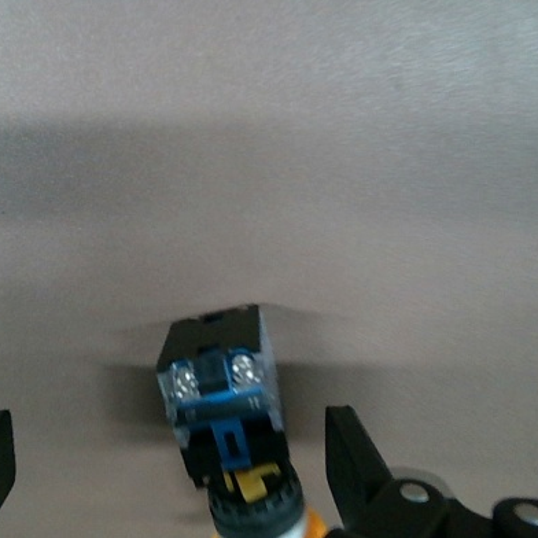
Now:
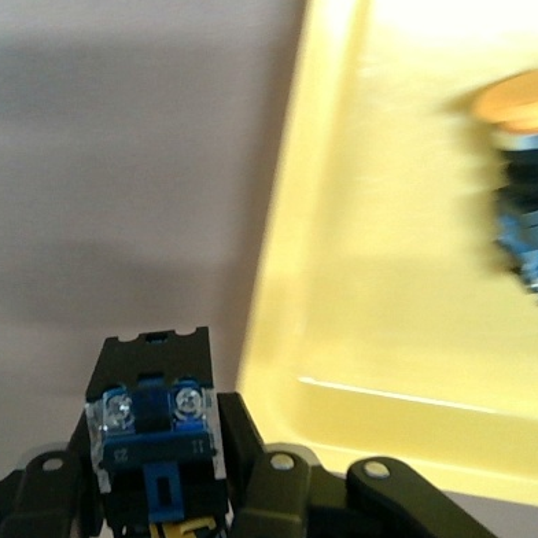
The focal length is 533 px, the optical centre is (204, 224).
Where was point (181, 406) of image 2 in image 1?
moved
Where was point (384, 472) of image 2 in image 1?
on the gripper
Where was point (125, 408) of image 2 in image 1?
moved
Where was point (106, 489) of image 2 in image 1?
on the gripper
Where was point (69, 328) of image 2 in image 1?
[496, 365]
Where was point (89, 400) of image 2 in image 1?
on the gripper
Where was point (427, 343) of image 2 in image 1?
out of view
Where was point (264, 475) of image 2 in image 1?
on the gripper
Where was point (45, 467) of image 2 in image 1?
on the gripper
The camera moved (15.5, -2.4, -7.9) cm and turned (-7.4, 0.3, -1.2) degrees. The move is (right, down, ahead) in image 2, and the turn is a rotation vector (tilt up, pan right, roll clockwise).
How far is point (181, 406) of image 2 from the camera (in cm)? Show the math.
Match in image 1: it moved, so can't triangulate
Depth by eye ≈ 11.9 cm
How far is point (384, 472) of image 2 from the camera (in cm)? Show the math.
Match in image 1: it moves with the camera, so can't triangulate
Depth by eye ≈ 10.9 cm
